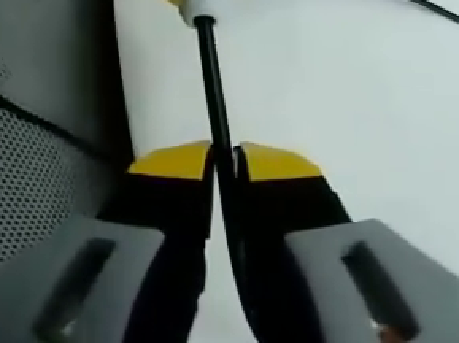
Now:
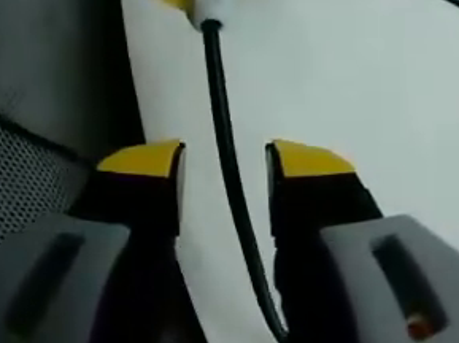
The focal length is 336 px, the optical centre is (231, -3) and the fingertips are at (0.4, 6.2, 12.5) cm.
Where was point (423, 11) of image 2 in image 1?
[416, 20]
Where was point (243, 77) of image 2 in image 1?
[233, 72]
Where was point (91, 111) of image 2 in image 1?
[81, 94]
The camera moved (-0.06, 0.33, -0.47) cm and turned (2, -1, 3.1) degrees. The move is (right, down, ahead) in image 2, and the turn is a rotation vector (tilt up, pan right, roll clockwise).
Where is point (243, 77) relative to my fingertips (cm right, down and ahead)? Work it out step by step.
Same point in image 1: (233, 72)
Lens distortion: small
Corrected for the turn = (233, 72) rotated by (-2, 1, -3.1) degrees = (243, 84)
Parallax in y = 84 - 77 = 7 px, too small to triangulate
Estimated depth ≈ 23.4 cm
Right of the camera = (x - centre x) · depth / focal length = (243 - 231) · 23.4 / 336 = 0.8 cm
Down from the camera = (y - centre y) · depth / focal length = (77 - (-3)) · 23.4 / 336 = 5.6 cm
Offset = (right, down, depth) - fingertips = (0.8, 5.6, 23.4) - (0.4, 6.2, 12.5) = (0.4, -0.6, 10.9) cm
Between the fingers? no
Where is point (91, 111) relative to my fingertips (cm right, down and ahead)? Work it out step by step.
Same point in image 1: (81, 94)
Lens distortion: too large to triangulate
Estimated depth ≈ 20.0 cm
Right of the camera ≈ -9.3 cm
Down from the camera ≈ 7.6 cm
Offset = (right, down, depth) - fingertips = (-9.3, 7.6, 20.0) - (0.4, 6.2, 12.5) = (-9.7, 1.4, 7.5) cm
Between the fingers? no
